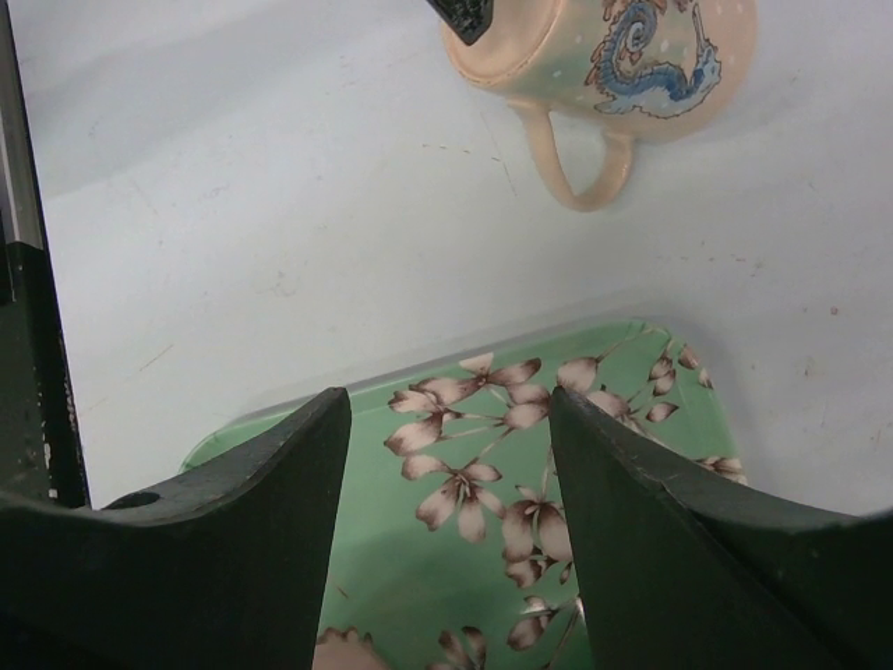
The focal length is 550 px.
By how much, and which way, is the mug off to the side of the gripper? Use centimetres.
8.8 centimeters right
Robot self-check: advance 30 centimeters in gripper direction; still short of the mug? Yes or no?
No
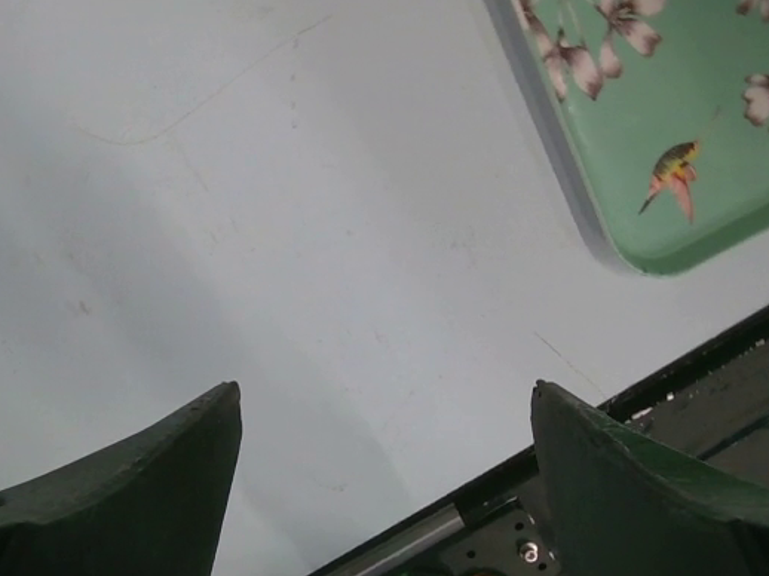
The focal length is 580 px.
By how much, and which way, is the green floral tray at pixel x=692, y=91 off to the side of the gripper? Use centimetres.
19.6 centimeters right
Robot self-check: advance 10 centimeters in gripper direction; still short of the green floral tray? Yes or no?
Yes
